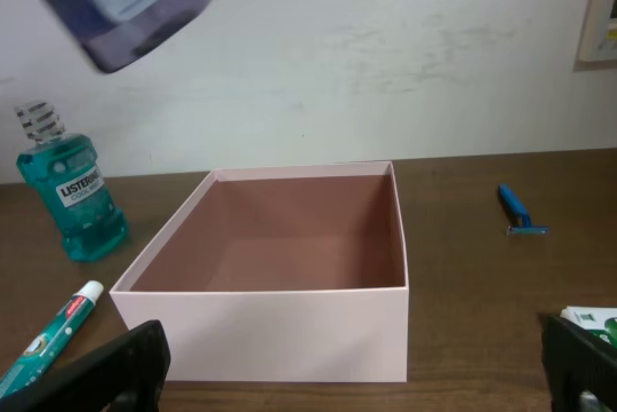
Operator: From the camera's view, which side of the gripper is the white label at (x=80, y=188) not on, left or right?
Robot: Right
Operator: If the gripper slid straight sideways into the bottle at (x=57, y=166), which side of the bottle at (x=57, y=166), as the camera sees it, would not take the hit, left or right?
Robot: Left
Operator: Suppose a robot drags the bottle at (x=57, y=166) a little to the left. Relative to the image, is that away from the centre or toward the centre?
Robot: Away from the centre
